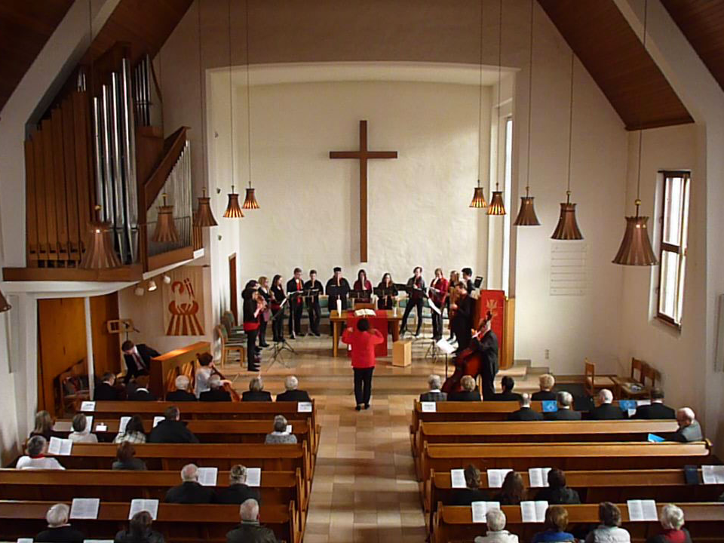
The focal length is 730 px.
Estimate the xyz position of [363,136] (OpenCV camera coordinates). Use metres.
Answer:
(0.04, -2.74, 14.92)

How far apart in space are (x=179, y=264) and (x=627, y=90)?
23.2 feet

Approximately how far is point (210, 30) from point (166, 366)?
17.9 feet

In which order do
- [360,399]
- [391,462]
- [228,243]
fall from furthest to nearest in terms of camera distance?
1. [228,243]
2. [360,399]
3. [391,462]

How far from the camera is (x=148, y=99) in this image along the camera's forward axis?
1034 cm

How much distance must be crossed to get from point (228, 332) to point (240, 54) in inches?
191

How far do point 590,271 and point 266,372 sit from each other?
5.63 meters

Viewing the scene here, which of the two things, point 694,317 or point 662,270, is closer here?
point 694,317

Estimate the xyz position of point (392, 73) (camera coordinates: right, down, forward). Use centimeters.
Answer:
(58, -375, 1391)

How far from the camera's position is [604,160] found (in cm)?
1199

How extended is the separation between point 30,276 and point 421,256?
8.78 meters

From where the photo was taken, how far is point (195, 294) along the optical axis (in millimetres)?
12188

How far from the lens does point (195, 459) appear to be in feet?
24.0

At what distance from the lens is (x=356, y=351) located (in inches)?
402

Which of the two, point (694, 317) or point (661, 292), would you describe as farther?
point (661, 292)

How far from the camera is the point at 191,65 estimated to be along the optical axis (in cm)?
1187

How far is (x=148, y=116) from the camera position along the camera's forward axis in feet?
33.5

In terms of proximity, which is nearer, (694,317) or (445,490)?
(445,490)

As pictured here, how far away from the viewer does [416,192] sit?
15331 mm

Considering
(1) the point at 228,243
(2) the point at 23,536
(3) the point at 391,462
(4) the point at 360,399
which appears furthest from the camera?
(1) the point at 228,243

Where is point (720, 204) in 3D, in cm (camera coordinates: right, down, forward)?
(422, -79, 871)

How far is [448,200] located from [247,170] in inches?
166

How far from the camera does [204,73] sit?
11863 mm
